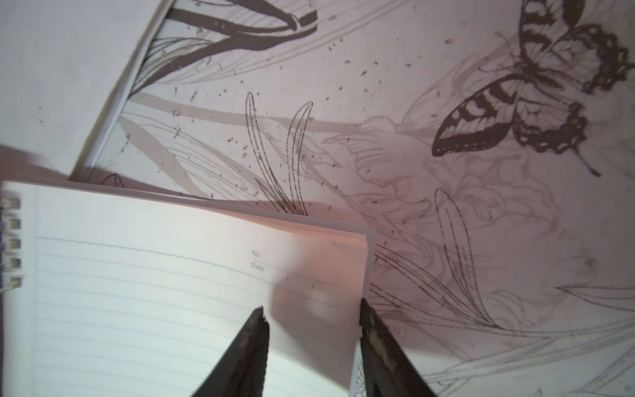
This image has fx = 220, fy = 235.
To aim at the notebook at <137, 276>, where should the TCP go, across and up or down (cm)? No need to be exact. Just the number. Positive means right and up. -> [-9, +0]
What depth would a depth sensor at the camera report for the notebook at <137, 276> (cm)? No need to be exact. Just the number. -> 12
